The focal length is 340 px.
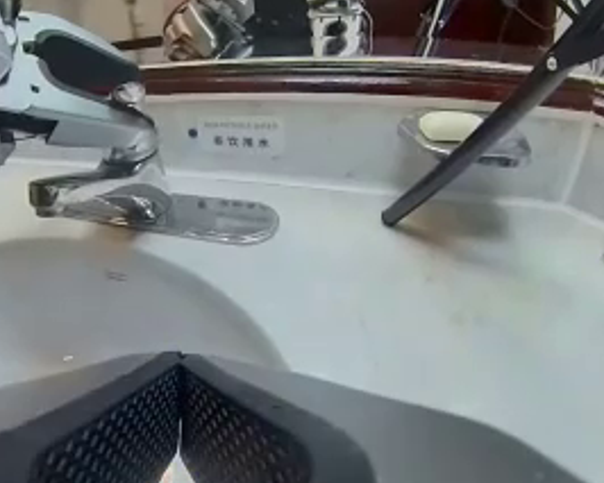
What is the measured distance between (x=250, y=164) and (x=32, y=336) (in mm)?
280

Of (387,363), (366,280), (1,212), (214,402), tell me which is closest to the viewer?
(214,402)

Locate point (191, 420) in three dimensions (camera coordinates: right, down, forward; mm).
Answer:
(-30, 55, 96)

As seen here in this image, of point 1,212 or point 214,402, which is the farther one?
point 1,212

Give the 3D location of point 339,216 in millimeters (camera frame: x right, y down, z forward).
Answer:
(36, -23, 340)

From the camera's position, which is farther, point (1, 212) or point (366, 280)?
point (1, 212)

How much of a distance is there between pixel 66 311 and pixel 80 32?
22.6cm

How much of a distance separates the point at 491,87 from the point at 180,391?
349 millimetres

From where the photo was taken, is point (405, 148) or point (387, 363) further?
point (405, 148)

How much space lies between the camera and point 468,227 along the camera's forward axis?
0.333m

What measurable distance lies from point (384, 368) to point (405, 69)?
0.252 meters

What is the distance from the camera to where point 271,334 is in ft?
0.754

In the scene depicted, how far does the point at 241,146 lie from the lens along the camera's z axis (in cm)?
36.7

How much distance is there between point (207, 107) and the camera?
0.342 metres

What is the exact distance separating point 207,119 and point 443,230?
10.35 inches

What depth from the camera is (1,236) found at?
0.274 meters

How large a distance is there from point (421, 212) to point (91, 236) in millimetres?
325

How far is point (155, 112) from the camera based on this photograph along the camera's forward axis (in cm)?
34.9

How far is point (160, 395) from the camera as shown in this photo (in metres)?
0.089

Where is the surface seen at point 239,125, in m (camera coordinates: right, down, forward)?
(-0.063, -0.124, 0.352)

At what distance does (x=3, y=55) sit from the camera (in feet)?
0.317

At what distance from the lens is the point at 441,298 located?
0.865 feet

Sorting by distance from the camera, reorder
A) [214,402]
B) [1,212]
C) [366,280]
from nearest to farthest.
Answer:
[214,402], [366,280], [1,212]
